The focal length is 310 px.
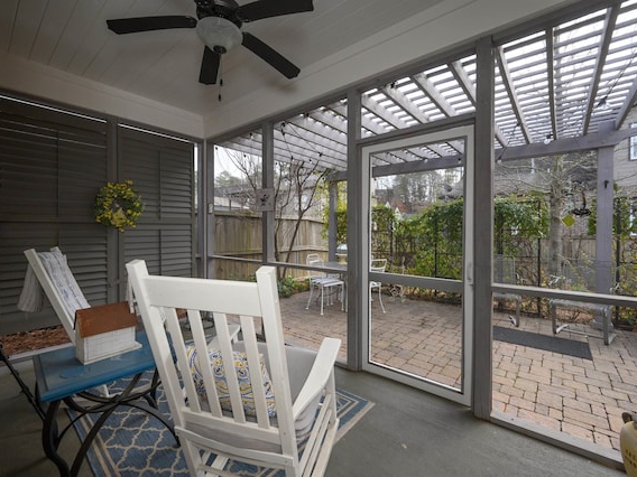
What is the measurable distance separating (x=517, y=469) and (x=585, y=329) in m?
1.18

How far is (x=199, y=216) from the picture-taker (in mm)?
4420

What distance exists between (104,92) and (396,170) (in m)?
3.36

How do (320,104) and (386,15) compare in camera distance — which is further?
(320,104)

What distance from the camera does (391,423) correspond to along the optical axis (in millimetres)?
2035

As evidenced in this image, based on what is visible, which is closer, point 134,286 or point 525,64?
point 134,286

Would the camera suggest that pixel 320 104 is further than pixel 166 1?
Yes

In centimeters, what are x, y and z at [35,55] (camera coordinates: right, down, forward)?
(-268, -174, 282)

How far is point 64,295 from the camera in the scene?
7.19 feet

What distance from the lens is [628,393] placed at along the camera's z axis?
2.19 meters

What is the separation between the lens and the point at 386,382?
2584 mm

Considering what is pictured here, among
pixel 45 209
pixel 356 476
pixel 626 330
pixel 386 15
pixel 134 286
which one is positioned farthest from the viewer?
pixel 45 209

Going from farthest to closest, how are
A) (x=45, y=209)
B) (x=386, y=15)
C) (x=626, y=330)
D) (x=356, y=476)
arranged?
(x=45, y=209)
(x=386, y=15)
(x=626, y=330)
(x=356, y=476)

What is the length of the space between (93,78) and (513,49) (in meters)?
3.98

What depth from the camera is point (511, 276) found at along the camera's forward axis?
217 cm

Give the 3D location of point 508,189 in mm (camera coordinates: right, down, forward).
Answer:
(1356, -348, 2217)

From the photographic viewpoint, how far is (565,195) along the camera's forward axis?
208 cm

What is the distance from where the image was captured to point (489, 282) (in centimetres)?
213

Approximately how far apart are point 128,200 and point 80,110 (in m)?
1.06

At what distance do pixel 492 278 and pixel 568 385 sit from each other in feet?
3.75

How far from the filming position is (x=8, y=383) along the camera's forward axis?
8.11 ft

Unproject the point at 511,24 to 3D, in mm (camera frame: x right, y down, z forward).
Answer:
(1231, -1368, 1979)

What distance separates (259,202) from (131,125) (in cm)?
182
